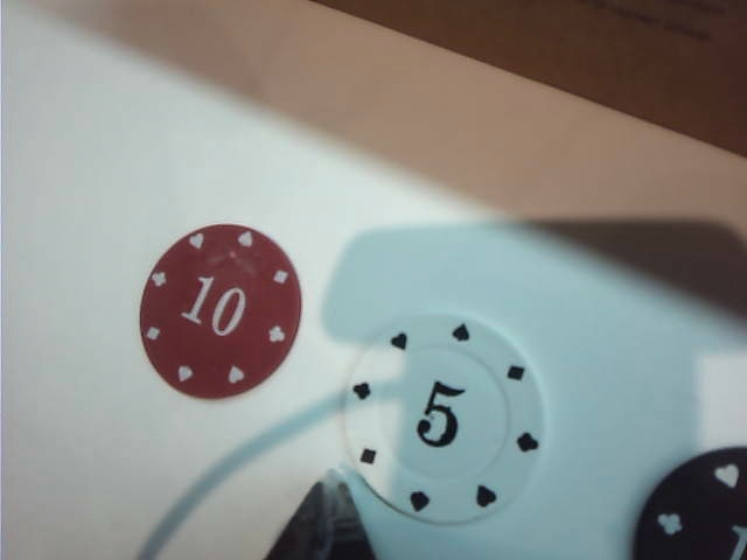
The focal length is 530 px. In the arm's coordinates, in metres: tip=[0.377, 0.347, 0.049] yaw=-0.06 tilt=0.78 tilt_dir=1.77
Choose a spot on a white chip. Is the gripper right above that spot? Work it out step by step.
White chip: at (444, 418)
Going straight down, the gripper lands at: (350, 475)
Gap right in the picture ~ 0.019 m
Gap up in the picture ~ 0.012 m
Picture right, in the arm's axes = (cos(yaw), sin(yaw)) = (cos(-0.06), sin(-0.06)) = (0.998, -0.060)
Picture up, in the arm's axes = (-sin(yaw), cos(yaw)) = (0.060, 0.998)
Move = gap right * picture right + gap up * picture up = 0.019 * (0.998, -0.060) + 0.012 * (0.060, 0.998) = (0.020, 0.011) m
Goal = tip + move = (0.377, 0.347) + (0.020, 0.011) = (0.397, 0.358) m
Length of the move = sqrt(0.020**2 + 0.011**2) = 0.023 m
Lined up (within 0.02 m)? 0.023 >= 0.02, so no
